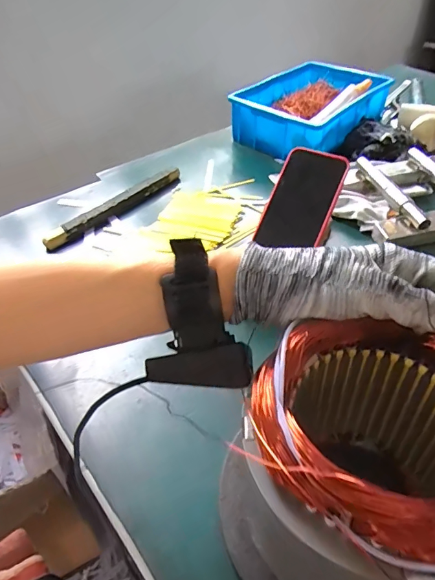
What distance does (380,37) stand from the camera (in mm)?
1681

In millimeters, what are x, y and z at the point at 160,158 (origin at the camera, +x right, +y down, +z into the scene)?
(-107, -245, 813)

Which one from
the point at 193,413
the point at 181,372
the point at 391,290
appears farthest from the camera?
the point at 193,413

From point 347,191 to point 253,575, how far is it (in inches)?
20.54

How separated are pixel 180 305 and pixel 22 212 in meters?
0.519

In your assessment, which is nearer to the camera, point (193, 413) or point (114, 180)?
point (193, 413)

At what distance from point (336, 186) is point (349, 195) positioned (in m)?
0.107

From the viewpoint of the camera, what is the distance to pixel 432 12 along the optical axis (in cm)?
167.8

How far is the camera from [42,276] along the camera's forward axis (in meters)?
0.266

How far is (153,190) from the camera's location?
720mm

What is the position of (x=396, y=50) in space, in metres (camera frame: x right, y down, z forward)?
(0.703, -0.942, 1.716)

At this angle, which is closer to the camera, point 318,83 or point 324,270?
point 324,270

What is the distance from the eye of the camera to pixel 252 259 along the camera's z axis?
270 mm

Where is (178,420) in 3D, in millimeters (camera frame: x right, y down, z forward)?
(-38, 126, 423)

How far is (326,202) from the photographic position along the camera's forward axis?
565mm

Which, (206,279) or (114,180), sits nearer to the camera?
(206,279)

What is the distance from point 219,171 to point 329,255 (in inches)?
22.80

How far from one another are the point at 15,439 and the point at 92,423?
0.646 metres

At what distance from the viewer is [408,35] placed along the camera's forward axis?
1699 mm

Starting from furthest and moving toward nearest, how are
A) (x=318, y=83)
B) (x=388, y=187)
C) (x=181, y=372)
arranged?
1. (x=318, y=83)
2. (x=388, y=187)
3. (x=181, y=372)

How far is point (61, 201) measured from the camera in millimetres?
696

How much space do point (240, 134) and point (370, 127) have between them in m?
0.236

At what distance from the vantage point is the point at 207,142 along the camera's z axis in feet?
2.791
